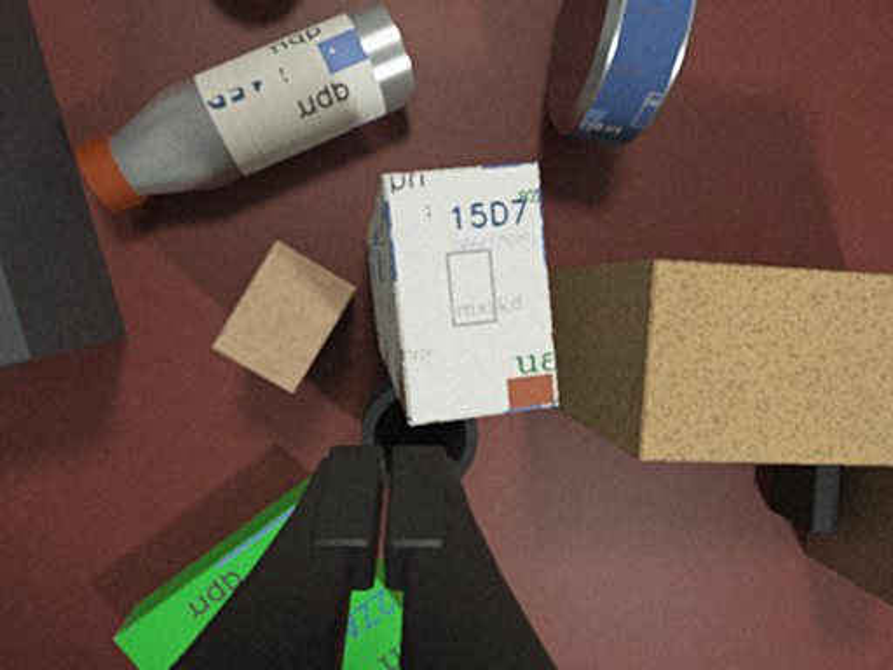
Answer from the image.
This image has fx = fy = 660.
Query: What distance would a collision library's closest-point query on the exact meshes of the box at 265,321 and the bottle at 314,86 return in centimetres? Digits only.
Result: 3.7
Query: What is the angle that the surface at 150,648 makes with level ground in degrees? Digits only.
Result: 0
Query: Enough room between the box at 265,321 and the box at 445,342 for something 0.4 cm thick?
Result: Yes
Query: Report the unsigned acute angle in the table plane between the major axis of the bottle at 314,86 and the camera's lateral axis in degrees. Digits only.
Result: 25
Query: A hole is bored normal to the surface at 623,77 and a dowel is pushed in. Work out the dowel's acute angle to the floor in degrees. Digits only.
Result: 48
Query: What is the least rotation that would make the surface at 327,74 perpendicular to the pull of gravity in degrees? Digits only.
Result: 9
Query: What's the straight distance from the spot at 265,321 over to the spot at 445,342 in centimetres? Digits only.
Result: 11.4
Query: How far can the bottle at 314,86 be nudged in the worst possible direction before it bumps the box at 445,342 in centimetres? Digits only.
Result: 4.5
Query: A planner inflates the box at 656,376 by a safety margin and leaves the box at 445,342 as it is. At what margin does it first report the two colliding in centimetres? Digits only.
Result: 4.0
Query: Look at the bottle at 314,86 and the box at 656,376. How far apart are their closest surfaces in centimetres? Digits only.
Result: 9.4
